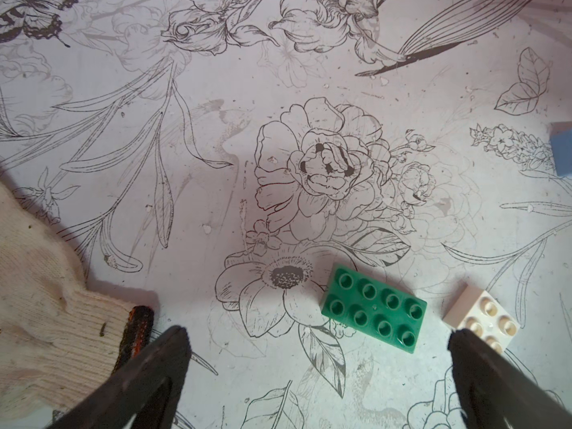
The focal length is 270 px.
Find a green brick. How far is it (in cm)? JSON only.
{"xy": [364, 304], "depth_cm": 17.7}
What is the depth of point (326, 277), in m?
0.20
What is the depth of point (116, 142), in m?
0.20
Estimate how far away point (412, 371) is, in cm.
18.9
